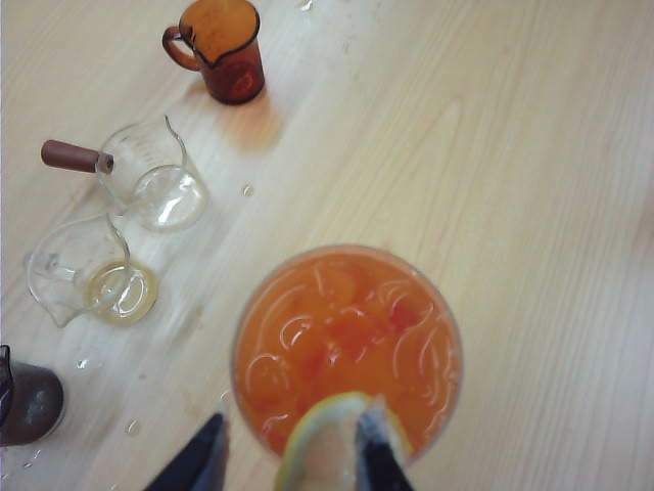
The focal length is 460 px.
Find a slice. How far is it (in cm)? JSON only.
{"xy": [312, 450], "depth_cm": 10.2}
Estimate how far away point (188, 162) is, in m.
0.375
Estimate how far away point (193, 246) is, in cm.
35.2
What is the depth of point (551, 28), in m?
0.429
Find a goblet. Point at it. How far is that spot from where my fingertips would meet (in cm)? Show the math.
Where the fingertips would meet: at (290, 432), depth ≈ 9.5 cm
Goblet: at (348, 337), depth ≈ 15.0 cm
Ahead = object depth - fingertip depth = 15.0 - 9.5 = 5.5 cm
Right of the fingertips ≈ 1.4 cm
Down from the fingertips ≈ -0.9 cm
Distance = √(ahead² + right² + down²) = √(5.5² + 1.4² + (-0.9)²) = 5.7 cm
